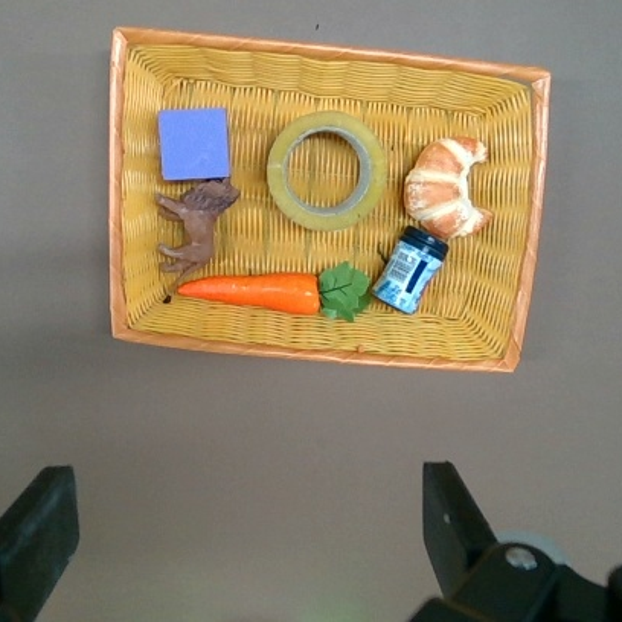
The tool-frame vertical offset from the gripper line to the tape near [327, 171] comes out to 0.096 metres up.
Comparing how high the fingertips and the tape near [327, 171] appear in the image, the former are lower.
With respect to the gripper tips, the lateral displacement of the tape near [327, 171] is 0.051 metres to the right.
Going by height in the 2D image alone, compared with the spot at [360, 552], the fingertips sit higher.
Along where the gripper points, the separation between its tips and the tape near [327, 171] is 0.436 metres.
